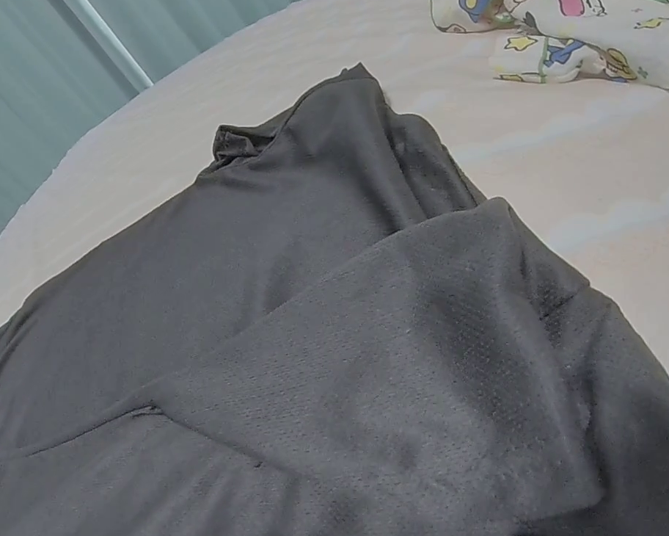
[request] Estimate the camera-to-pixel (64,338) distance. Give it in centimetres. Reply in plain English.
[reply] Roughly 26.6 cm.
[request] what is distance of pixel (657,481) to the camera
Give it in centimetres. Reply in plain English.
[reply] 6.9 cm.
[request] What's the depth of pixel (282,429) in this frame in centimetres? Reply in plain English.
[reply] 12.8 cm, roughly.
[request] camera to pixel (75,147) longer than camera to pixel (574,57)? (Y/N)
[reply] Y
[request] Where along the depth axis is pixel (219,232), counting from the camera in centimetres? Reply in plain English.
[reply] Approximately 25.5 cm.
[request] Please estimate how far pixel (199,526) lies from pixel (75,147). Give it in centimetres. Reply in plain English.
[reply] Estimated: 147.6 cm.
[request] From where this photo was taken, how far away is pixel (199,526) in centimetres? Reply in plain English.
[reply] 11.7 cm, roughly.
